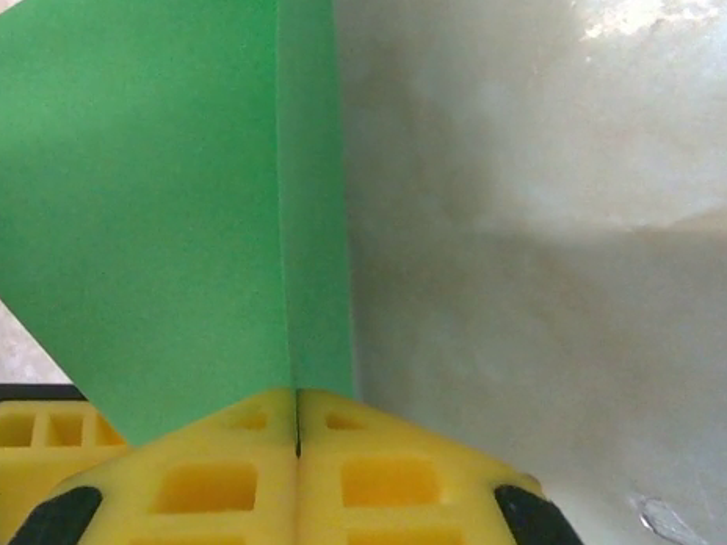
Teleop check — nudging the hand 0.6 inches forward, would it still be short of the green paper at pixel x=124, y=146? Yep
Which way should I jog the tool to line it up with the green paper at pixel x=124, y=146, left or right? left
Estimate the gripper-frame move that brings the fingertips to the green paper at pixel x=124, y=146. Left by 1.2 inches; up by 1.3 inches; forward by 1.3 inches
